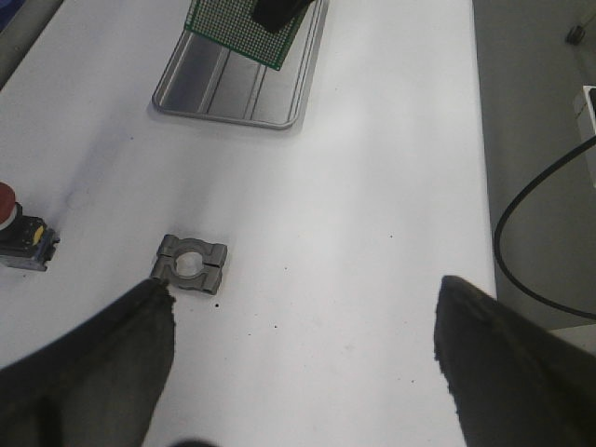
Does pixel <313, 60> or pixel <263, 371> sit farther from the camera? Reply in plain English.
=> Looking at pixel <313, 60> and pixel <263, 371>, the one further back is pixel <313, 60>.
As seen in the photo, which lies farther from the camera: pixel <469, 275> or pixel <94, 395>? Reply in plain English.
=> Of the pair pixel <469, 275> and pixel <94, 395>, the one farther out is pixel <469, 275>.
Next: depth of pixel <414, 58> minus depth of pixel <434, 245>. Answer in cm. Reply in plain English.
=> Behind pixel <434, 245>, at a greater camera distance, sits pixel <414, 58>, by 12.5cm.
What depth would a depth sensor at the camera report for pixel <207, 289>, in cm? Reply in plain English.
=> In this image, the depth of pixel <207, 289> is roughly 34.7cm.
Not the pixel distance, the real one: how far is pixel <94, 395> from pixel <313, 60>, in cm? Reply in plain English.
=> The straight-line distance between pixel <94, 395> and pixel <313, 60> is 46.9cm.
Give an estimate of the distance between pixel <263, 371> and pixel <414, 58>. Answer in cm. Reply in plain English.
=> The segment joining pixel <263, 371> and pixel <414, 58> has a length of 36.7cm.
